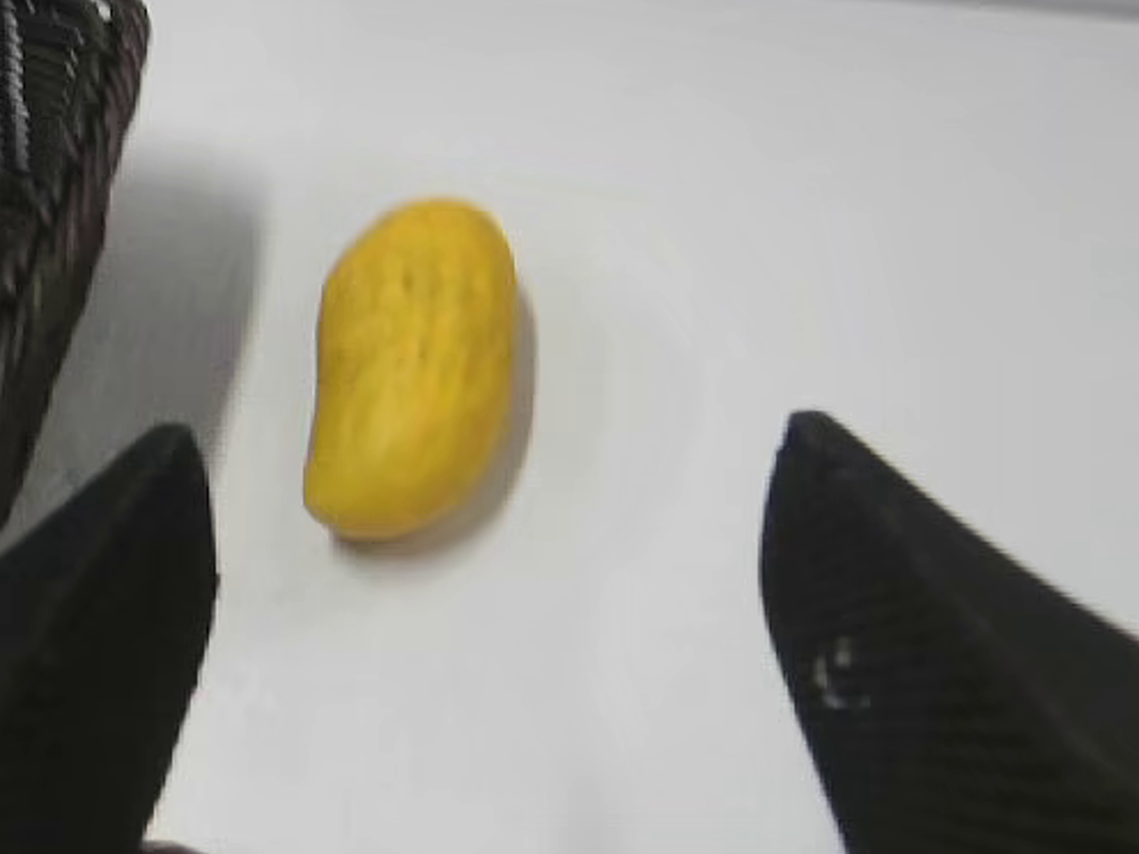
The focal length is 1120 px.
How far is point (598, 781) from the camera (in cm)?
29.9
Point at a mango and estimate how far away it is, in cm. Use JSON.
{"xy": [416, 366], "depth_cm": 31.5}
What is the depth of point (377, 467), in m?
0.305
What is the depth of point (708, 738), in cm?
30.6
